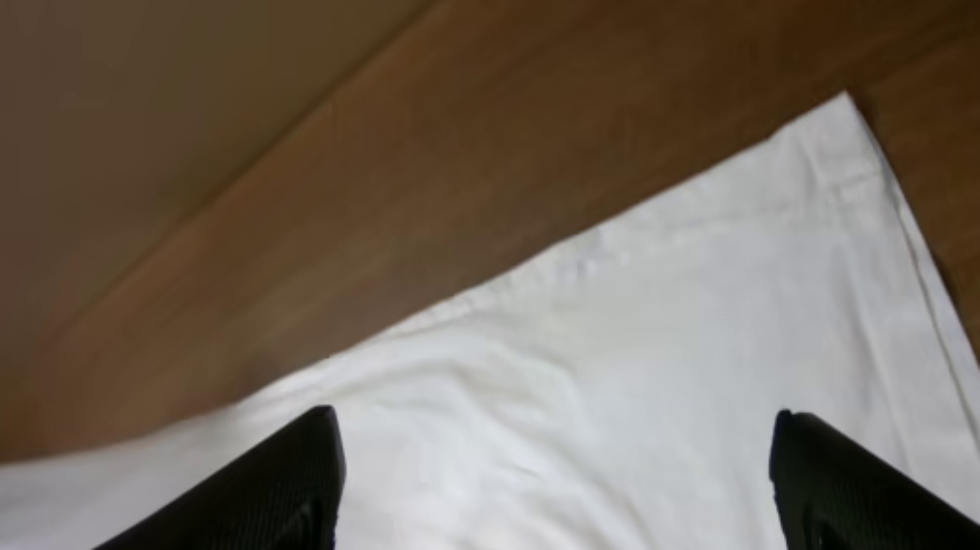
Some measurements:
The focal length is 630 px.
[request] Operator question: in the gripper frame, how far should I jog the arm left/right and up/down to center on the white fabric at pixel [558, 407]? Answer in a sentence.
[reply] Go 8 mm left and 166 mm down.
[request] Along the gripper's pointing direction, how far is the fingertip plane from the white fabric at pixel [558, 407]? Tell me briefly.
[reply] About 191 mm along the axis.
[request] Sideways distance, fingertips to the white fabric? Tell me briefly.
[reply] Should be 8 mm left.
